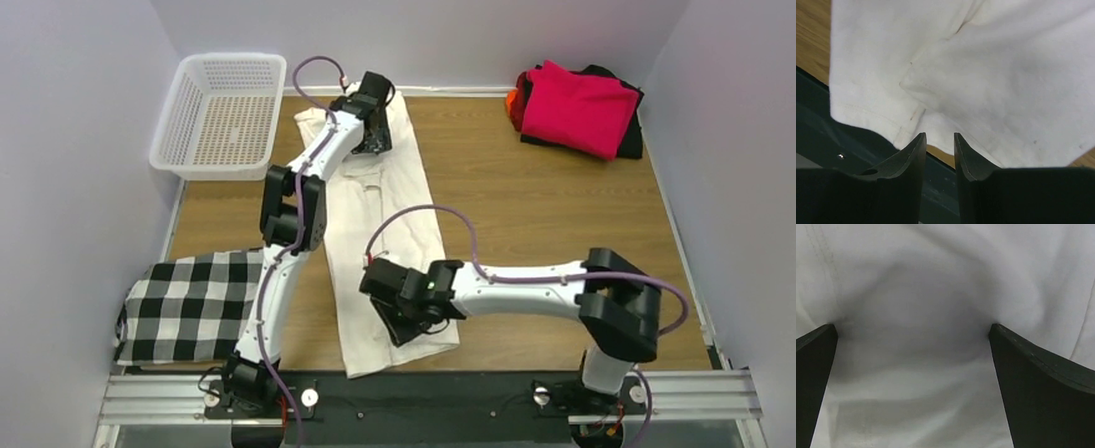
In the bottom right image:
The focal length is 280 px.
<question>Distance from the end of the fingers to the cream shirt at <929, 230>, please.</question>
<answer>2.1 inches</answer>
